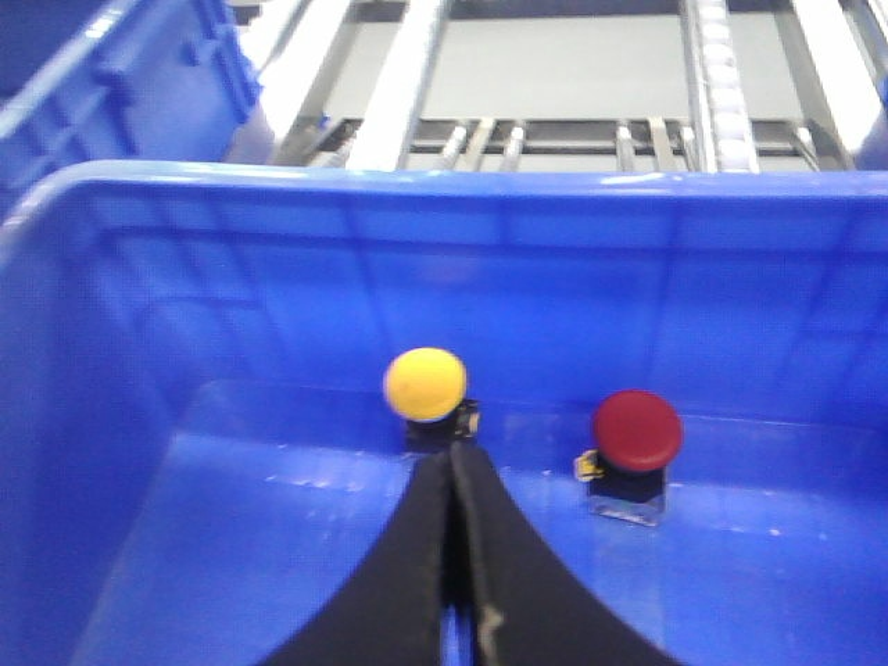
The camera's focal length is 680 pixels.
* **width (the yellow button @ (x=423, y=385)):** 37 millimeters
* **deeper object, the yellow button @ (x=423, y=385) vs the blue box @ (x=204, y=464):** The blue box
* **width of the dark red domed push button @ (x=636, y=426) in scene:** 36 millimeters
